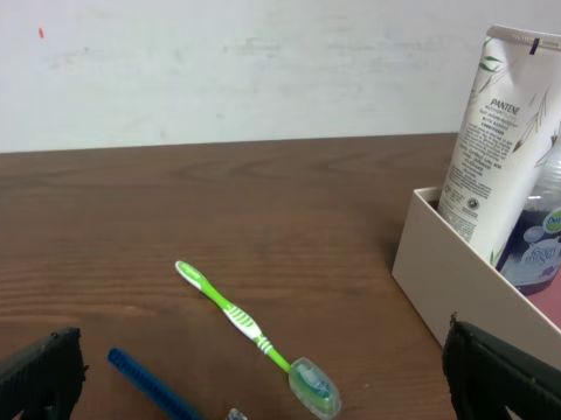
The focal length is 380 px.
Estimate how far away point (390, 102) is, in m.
0.603
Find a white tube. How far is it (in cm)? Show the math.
Location: (538, 65)
Endpoints: (450, 224), (550, 35)
Size in pixels = √((550 − 450)² + (224 − 35)²) = 214 px
True size ≈ 12.3 cm
Distance = focal length × true size / size in pixels = 380 × 12.3 / 214 = 21.8 cm
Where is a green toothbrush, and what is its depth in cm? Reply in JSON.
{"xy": [312, 385], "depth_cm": 23.7}
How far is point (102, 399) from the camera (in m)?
0.251
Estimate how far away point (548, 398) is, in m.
0.062
